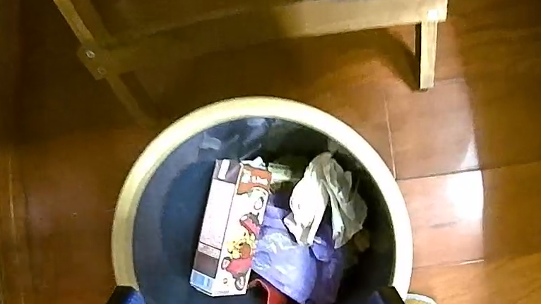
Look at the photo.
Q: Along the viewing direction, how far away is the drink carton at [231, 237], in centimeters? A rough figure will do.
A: 44
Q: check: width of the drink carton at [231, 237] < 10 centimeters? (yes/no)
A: Yes
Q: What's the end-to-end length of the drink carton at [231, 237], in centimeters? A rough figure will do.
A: 14
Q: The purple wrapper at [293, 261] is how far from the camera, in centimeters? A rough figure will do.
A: 47
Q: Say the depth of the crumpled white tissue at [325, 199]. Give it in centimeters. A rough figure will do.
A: 43
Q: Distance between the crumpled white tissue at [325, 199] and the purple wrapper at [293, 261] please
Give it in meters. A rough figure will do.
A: 0.09
